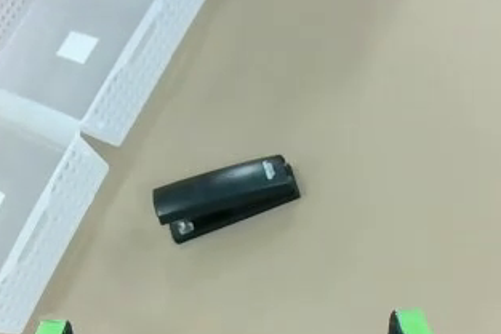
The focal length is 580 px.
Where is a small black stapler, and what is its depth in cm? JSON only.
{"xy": [199, 205], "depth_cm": 46.5}
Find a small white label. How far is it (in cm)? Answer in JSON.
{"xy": [79, 45], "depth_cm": 66.1}
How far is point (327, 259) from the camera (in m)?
0.458
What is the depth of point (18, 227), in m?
0.587
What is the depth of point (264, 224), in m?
0.490
